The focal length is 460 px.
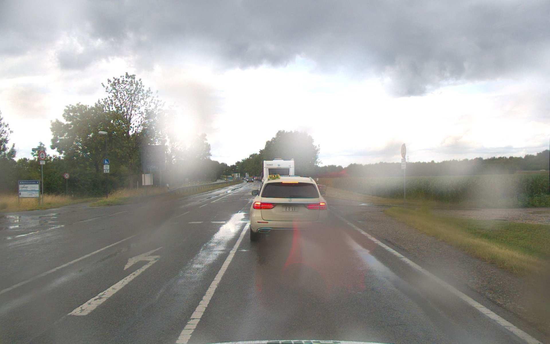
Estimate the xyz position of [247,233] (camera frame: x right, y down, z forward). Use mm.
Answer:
(-833, 1595, 11984)

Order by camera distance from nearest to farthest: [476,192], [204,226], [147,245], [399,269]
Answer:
[399,269] → [147,245] → [204,226] → [476,192]

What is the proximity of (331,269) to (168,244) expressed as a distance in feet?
13.8

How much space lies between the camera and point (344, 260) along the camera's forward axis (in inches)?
330

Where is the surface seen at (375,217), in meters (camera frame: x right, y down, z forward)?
(3.70, 1.76, 17.79)

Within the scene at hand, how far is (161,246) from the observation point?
9.92m

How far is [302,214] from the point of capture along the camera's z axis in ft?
32.4

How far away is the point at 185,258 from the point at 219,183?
71.5 meters

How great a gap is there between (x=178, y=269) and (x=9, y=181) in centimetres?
5306

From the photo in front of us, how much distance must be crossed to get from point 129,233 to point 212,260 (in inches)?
216

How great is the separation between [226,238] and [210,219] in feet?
17.8

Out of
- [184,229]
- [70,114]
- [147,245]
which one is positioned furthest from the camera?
[70,114]

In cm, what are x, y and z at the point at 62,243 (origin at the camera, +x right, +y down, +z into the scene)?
(-504, 165, 1076)

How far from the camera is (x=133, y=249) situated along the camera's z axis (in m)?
9.54

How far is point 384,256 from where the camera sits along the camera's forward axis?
8510 mm

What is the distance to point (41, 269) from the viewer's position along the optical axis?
7547mm

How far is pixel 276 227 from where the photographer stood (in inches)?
388

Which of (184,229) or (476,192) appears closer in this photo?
(184,229)

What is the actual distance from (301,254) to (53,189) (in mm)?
57532

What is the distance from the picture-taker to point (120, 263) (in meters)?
7.85

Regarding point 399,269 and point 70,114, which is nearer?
point 399,269

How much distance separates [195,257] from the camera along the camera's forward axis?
27.6ft

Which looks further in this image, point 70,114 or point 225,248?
point 70,114
